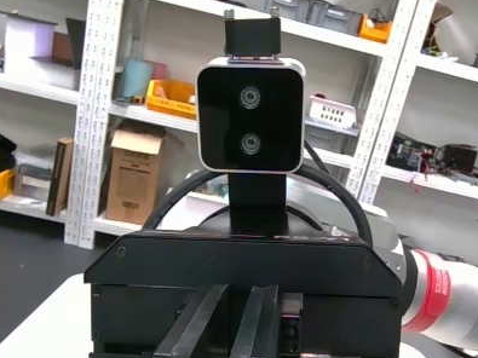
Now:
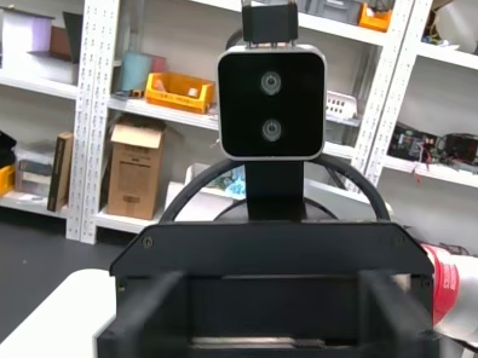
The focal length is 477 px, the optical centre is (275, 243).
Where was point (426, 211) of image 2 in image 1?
[424, 220]
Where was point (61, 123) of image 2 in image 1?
[61, 128]
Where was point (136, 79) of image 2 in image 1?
[137, 85]
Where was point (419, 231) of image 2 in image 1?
[416, 240]
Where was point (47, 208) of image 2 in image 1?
[46, 212]
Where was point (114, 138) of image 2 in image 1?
[114, 144]
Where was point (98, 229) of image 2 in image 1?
[96, 234]
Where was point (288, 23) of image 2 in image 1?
moved
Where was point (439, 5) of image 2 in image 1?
[439, 17]
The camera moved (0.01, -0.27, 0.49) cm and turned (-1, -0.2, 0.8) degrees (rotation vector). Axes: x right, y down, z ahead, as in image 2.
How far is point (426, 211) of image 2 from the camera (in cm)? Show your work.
Match in image 1: (424, 220)
Lens distortion: small
Corrected for the turn = (424, 220) rotated by (1, 0.2, -0.8) degrees = (426, 210)
Parallax in y = 210 - 211 = -1 px, too small to triangulate
Estimated depth ≈ 278.6 cm
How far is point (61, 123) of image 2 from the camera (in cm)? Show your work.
Match in image 1: (61, 128)
Lens distortion: small
Corrected for the turn = (61, 128) rotated by (1, 0.2, -0.8) degrees = (60, 122)
Parallax in x = 60 - 61 = -1 px, too small to triangulate
Estimated depth ≈ 250.4 cm
